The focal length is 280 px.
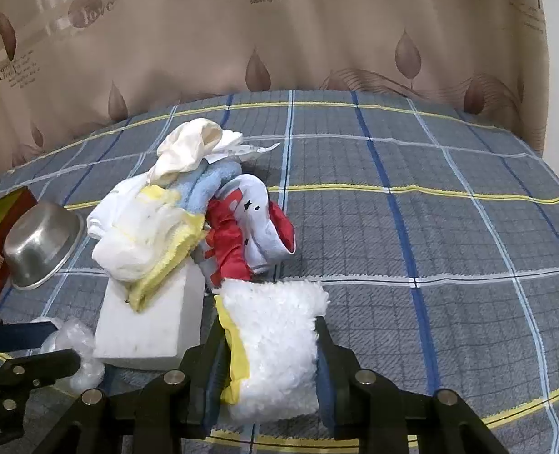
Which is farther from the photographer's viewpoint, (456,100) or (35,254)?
(456,100)

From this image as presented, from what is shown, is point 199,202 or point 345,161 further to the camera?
point 345,161

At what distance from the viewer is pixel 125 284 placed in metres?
0.151

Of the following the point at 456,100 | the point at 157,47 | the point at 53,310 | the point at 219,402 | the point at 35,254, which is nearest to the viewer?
the point at 219,402

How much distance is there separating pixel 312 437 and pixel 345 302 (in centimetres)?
9.1

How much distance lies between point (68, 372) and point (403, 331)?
212 millimetres

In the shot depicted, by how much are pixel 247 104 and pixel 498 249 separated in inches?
16.13

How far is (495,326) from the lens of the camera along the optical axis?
14.9 cm

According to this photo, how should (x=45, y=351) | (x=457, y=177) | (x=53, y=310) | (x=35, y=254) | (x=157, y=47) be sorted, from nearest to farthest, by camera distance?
(x=45, y=351) < (x=53, y=310) < (x=35, y=254) < (x=457, y=177) < (x=157, y=47)

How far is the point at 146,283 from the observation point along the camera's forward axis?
0.147 m

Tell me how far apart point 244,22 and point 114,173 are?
316mm

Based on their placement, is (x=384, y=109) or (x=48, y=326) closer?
(x=48, y=326)

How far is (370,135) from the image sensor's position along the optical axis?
0.349 metres

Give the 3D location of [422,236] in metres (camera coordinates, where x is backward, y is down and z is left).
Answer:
(-0.217, 0.006, -0.123)

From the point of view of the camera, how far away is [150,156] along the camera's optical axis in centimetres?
36.6

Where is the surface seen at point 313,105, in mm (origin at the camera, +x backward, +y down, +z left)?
(-420, -197, -56)

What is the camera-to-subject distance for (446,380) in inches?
5.12

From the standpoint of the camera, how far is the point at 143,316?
14.7 cm

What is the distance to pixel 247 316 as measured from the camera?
0.337 ft

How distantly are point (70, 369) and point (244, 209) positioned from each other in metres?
0.161

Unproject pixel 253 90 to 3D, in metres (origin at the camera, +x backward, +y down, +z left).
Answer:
(-0.461, -0.248, 0.044)

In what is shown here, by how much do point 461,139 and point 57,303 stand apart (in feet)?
1.804

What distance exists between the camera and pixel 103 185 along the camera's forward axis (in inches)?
12.96
